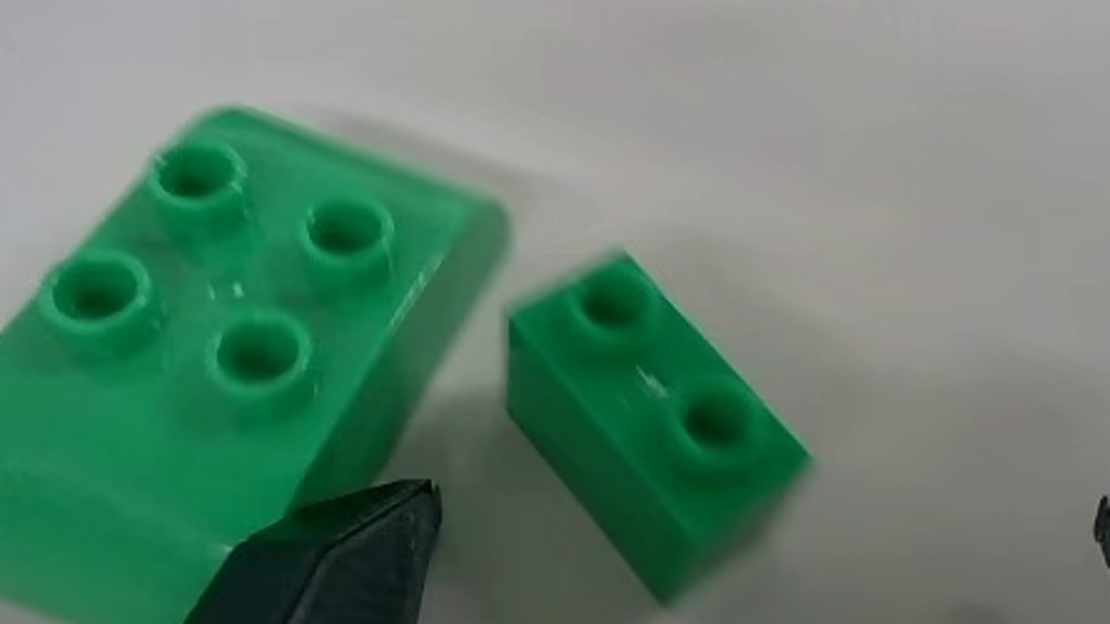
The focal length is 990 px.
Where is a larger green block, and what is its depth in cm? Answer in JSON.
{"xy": [183, 398], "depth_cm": 9.1}
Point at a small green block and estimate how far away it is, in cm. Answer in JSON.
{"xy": [652, 423], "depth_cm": 9.7}
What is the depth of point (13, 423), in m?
0.088
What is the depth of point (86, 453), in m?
0.087
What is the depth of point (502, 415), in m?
0.115
